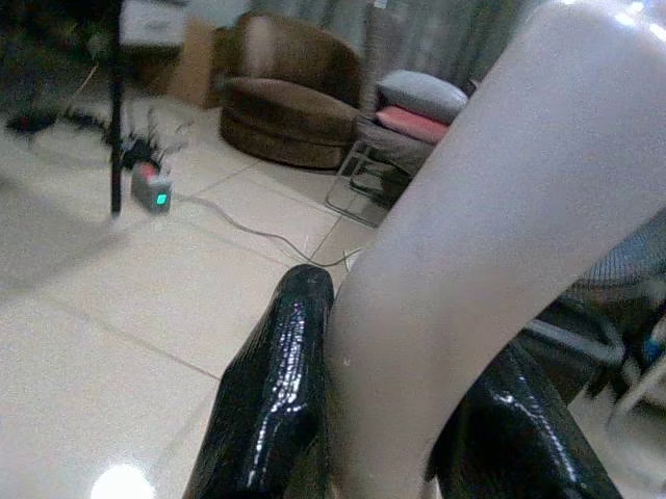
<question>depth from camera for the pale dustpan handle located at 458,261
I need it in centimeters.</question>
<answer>Around 5.7 centimeters</answer>
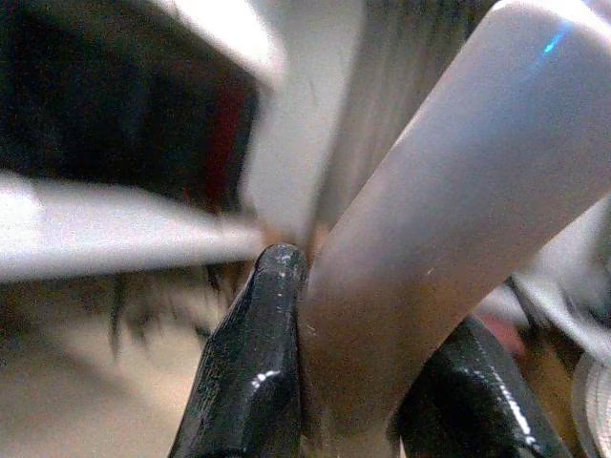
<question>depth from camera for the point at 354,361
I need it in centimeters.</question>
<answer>Around 6.0 centimeters</answer>
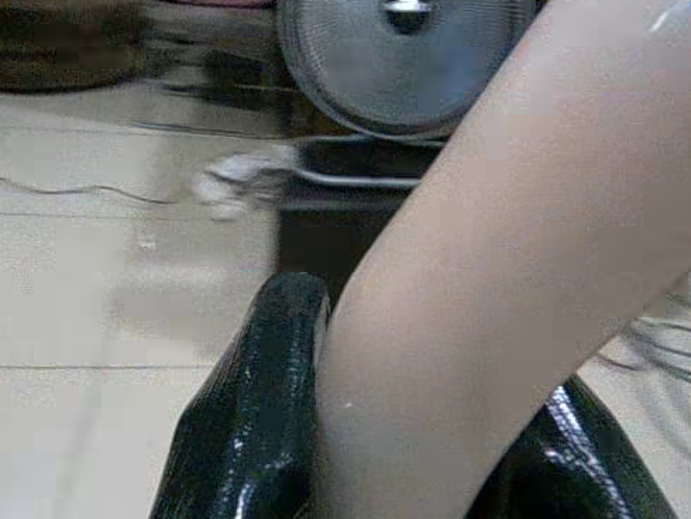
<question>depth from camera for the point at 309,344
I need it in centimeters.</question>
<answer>Around 6.5 centimeters</answer>
